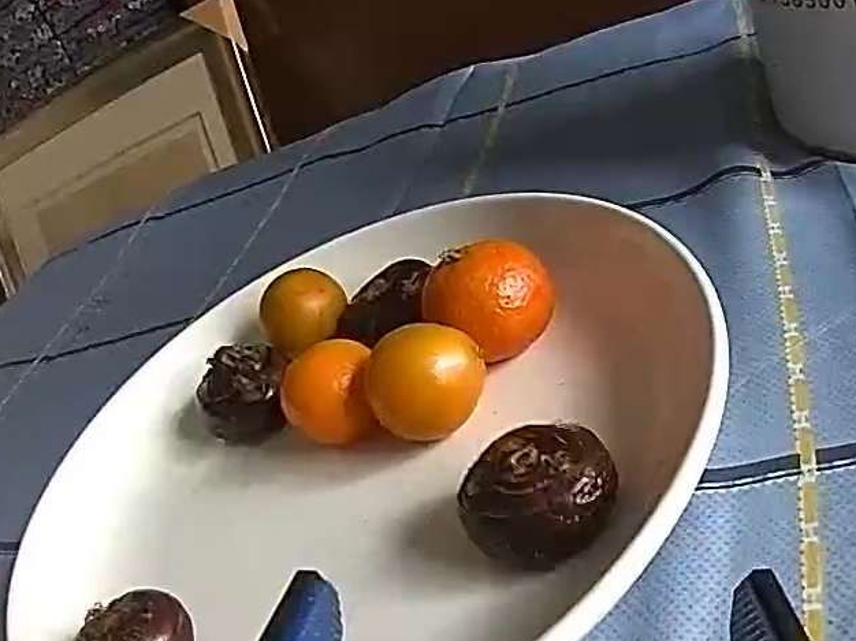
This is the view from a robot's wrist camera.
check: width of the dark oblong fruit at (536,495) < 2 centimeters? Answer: no
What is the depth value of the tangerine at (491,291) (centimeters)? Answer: 27.8 centimeters
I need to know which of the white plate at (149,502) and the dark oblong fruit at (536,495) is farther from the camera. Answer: the white plate
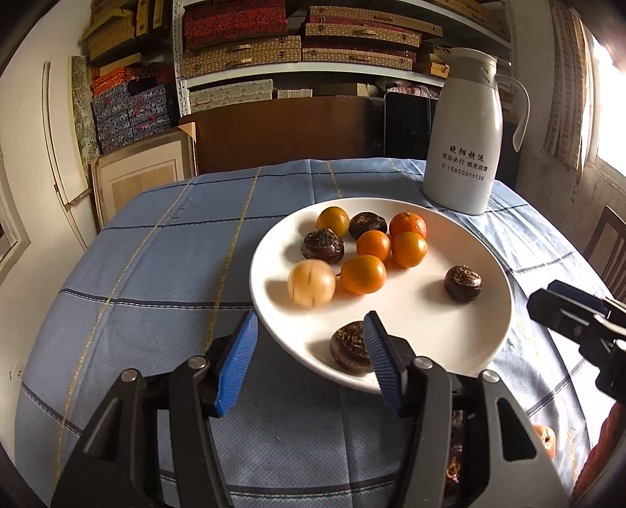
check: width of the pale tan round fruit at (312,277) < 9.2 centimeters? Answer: yes
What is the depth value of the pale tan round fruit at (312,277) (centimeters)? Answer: 19.0 centimeters
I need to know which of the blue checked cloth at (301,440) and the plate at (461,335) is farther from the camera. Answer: the plate
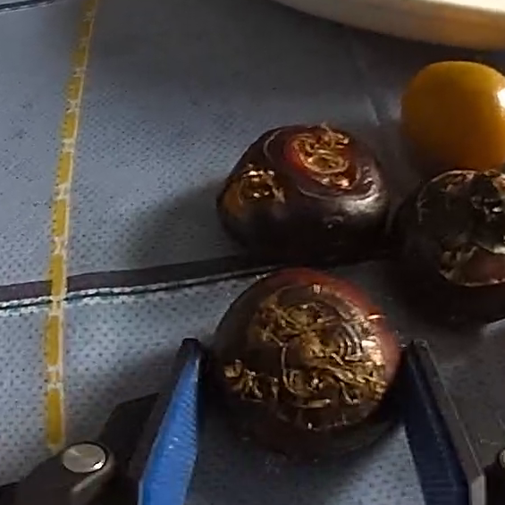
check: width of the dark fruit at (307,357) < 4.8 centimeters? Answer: yes
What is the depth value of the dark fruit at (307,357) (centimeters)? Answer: 10.6 centimeters
